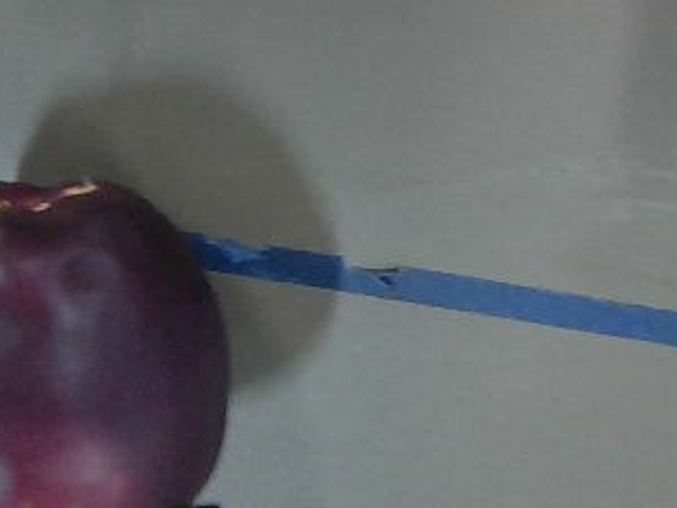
> The spot at pixel (520,220) is how far from the spot at pixel (384,473), in cm? A rough figure will do.
8 cm
> does the camera sit more than 20 cm from the spot at pixel (520,220)
Write 1 for yes and 0 for no.
1
> From where this photo was taken, how far away is the spot at pixel (655,265), in cm? A rough figure will do.
26 cm
